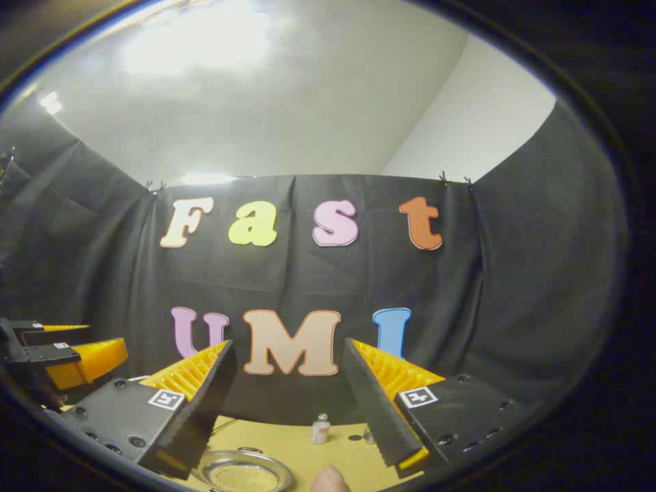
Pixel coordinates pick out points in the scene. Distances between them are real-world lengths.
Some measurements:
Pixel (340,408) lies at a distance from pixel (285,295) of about 59 centimeters.
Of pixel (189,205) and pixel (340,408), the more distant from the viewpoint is pixel (189,205).
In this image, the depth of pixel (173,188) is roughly 102 centimeters.
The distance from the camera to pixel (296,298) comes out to 79 centimeters.
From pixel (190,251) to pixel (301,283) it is 53 centimeters.
